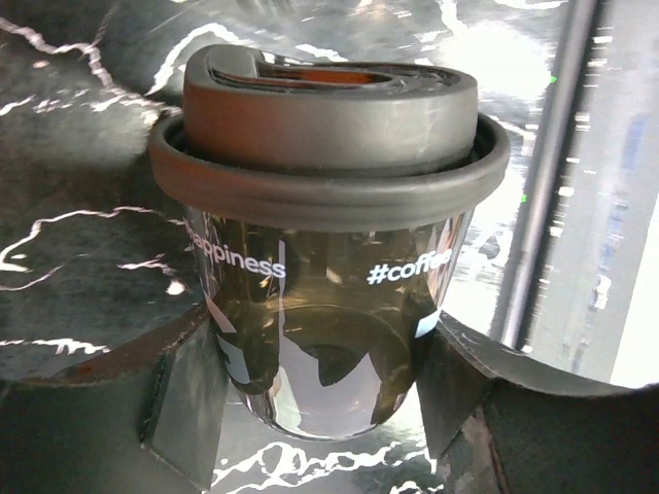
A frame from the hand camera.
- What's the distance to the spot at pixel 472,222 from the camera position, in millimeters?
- Around 242 mm.
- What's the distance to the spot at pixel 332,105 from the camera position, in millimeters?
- Around 69 mm.
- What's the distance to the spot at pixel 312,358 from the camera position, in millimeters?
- Around 99 mm.
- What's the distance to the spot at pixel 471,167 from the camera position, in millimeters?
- Around 81 mm.
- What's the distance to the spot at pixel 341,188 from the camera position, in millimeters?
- Around 69 mm.
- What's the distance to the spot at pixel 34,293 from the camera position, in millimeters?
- Around 149 mm.
